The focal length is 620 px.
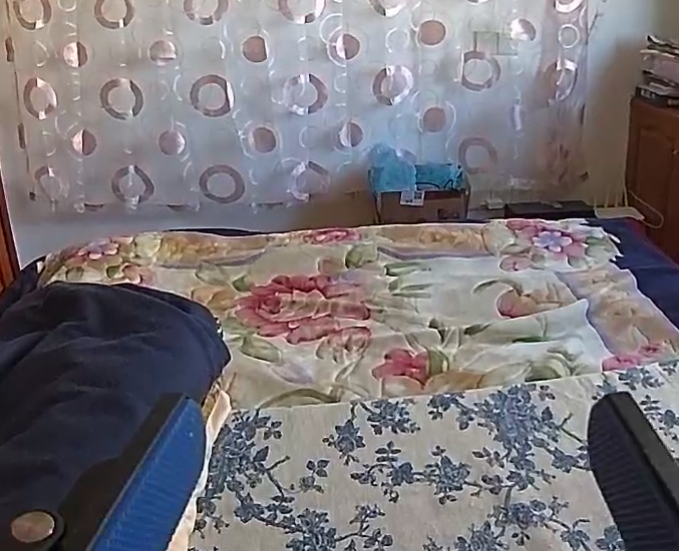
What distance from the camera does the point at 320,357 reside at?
40.22 inches

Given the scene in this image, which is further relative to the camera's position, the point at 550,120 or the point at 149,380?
the point at 550,120

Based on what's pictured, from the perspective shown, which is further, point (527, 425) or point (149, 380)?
point (527, 425)

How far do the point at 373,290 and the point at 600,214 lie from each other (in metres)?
1.34

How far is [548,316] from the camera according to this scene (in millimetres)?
1119

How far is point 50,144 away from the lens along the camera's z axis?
199.5 cm

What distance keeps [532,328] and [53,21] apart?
1794 millimetres

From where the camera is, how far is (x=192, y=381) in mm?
368

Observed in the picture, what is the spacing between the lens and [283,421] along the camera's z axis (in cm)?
46.1

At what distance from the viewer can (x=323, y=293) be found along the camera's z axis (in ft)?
4.10

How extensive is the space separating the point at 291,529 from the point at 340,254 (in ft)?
3.47

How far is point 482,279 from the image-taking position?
1.28 meters

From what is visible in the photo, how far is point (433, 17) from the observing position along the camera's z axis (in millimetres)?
1958

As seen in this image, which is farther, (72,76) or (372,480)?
(72,76)

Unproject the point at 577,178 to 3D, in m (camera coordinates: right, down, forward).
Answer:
(0.897, -0.364, 2.210)

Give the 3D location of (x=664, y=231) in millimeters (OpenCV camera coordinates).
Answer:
(1179, -152, 2037)

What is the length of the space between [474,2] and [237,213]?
3.635ft
